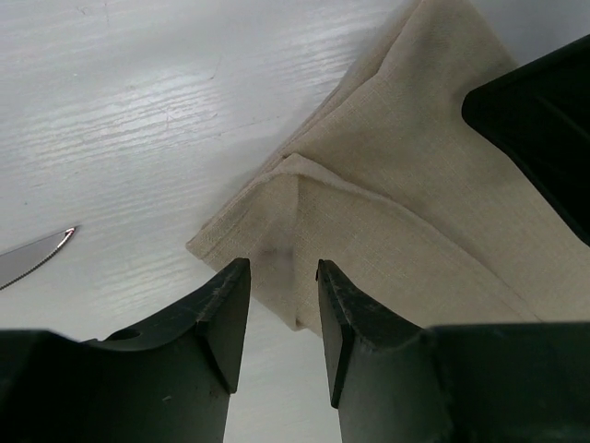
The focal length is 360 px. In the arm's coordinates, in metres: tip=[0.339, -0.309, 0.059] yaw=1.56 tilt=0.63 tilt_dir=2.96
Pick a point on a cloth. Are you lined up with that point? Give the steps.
Cloth: at (385, 188)
Going straight down, the gripper lands at: (276, 237)
Error right in the image ≈ 0.057 m
Error up in the image ≈ 0.024 m
Image right, in the arm's axes = (cos(yaw), sin(yaw)) = (cos(1.56), sin(1.56)) = (0.011, 1.000)
Image up, in the arm's axes = (-sin(yaw), cos(yaw)) = (-1.000, 0.011)
Move = error right * image right + error up * image up = 0.057 * (0.011, 1.000) + 0.024 * (-1.000, 0.011) = (-0.023, 0.057) m
Goal = tip + move = (0.339, -0.309) + (-0.023, 0.057) = (0.316, -0.252) m
Length of the move = sqrt((-0.023)^2 + 0.057^2) = 0.061 m
Lined up (within 0.02 m)? 0.061 >= 0.02, so no
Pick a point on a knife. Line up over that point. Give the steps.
Knife: at (23, 260)
Going straight down, the gripper lands at: (276, 237)
Error right in the image ≈ -0.129 m
Error up in the image ≈ -0.008 m
Image right, in the arm's axes = (cos(yaw), sin(yaw)) = (cos(1.56), sin(1.56)) = (0.011, 1.000)
Image up, in the arm's axes = (-sin(yaw), cos(yaw)) = (-1.000, 0.011)
Move = error right * image right + error up * image up = -0.129 * (0.011, 1.000) + (-0.008) * (-1.000, 0.011) = (0.007, -0.129) m
Goal = tip + move = (0.339, -0.309) + (0.007, -0.129) = (0.346, -0.438) m
Length of the move = sqrt(0.007^2 + (-0.129)^2) = 0.129 m
Lined up already (within 0.02 m)? 0.129 >= 0.02, so no
